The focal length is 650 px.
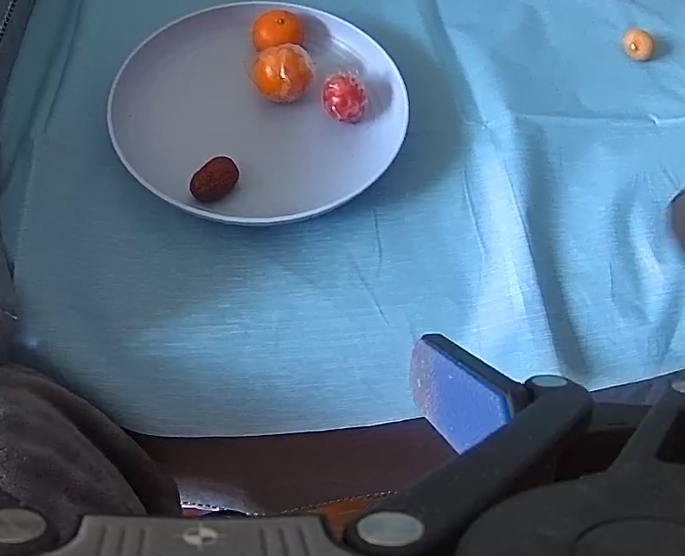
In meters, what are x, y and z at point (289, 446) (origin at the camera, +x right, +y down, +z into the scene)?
(-0.027, 0.095, 0.353)

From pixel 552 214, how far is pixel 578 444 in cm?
33.8

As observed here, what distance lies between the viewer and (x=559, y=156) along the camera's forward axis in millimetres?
434

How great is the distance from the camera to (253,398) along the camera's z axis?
0.352m

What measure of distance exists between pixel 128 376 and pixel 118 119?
0.170m

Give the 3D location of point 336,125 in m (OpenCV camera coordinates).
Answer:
(-0.003, -0.102, 0.429)

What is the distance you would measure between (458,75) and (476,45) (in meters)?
0.041

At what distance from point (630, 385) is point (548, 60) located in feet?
0.862

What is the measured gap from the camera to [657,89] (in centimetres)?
47.7

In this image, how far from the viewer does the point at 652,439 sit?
0.277ft

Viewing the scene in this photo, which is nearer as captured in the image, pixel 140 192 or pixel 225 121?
pixel 140 192

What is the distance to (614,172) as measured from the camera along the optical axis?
0.433 meters

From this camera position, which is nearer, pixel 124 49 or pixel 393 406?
pixel 393 406

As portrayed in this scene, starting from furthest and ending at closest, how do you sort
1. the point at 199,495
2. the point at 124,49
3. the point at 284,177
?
the point at 124,49 → the point at 284,177 → the point at 199,495

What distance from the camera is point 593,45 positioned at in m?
0.495

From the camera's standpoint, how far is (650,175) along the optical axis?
435mm

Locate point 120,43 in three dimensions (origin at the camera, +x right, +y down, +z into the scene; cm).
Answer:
(-16.7, -17.9, 44.9)

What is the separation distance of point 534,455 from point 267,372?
0.284 m

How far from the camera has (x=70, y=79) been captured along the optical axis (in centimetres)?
42.6

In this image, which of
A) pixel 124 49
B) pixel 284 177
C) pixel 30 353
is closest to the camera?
pixel 30 353

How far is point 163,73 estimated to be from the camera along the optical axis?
0.431 meters

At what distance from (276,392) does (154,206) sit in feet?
0.452

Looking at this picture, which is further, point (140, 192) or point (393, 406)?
point (140, 192)
